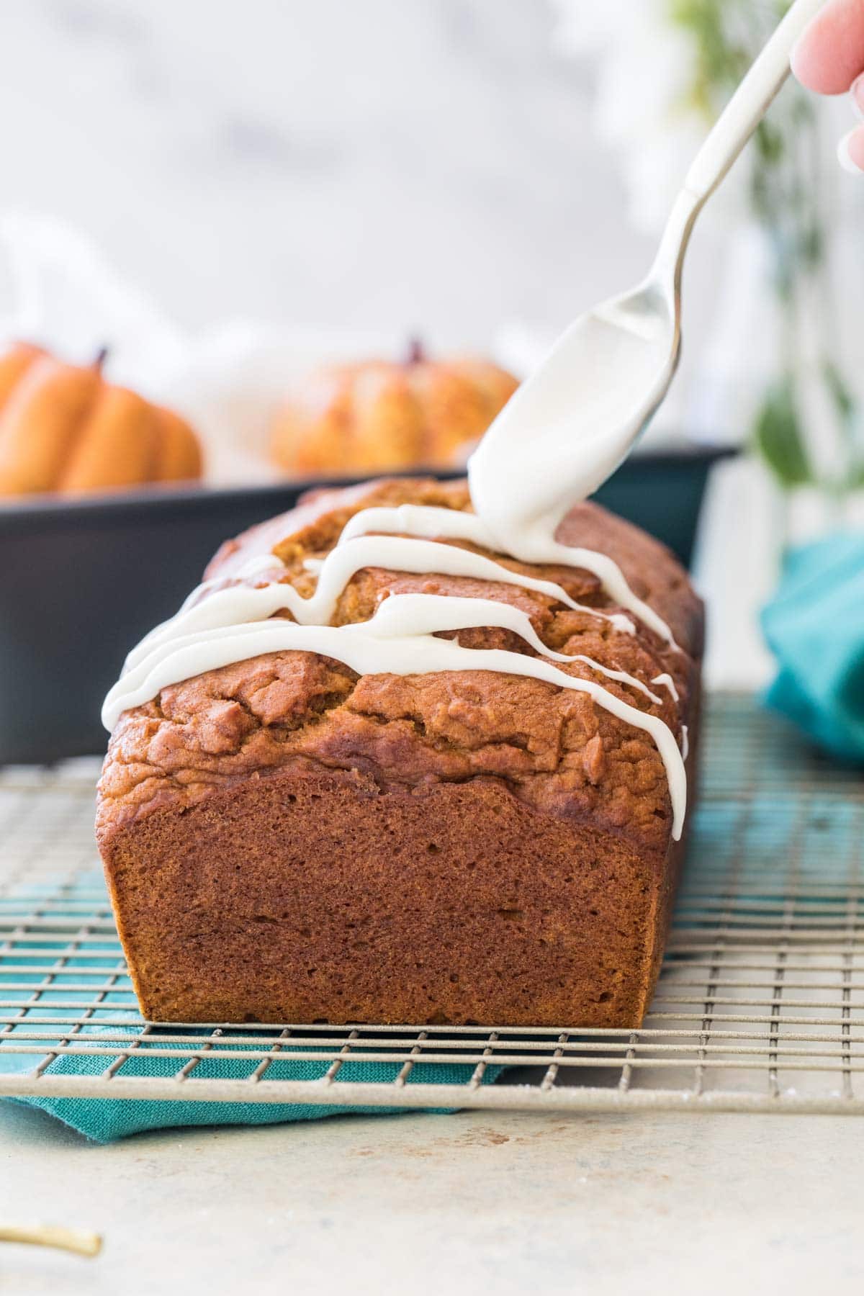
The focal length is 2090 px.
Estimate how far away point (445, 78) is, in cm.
81.3
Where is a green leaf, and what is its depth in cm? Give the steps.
Pixel: (783, 437)
Edge pixels: (773, 388), (792, 485)
Apparent size = √((792 − 773)² + (485 − 388)²) = 99 px
Real size ≈ 3.5 cm
Distance = focal length × real size / apparent size = 2090 × 3.5 / 99 = 73.9 cm
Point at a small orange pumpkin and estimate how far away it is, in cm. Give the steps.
Pixel: (387, 414)
Edge pixels: (273, 437), (515, 390)
Apparent size = √((515 − 273)² + (437 − 390)²) = 247 px
Real size ≈ 7.5 cm
Distance = focal length × real size / apparent size = 2090 × 7.5 / 247 = 63.5 cm
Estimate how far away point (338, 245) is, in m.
0.844
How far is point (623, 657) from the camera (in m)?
0.439
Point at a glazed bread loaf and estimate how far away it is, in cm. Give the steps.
Pixel: (408, 808)
Edge pixels: (113, 901), (693, 714)
Apparent size = √((693 − 113)² + (901 − 714)²) = 609 px
Real size ≈ 12.1 cm
Distance = focal length × real size / apparent size = 2090 × 12.1 / 609 = 41.5 cm
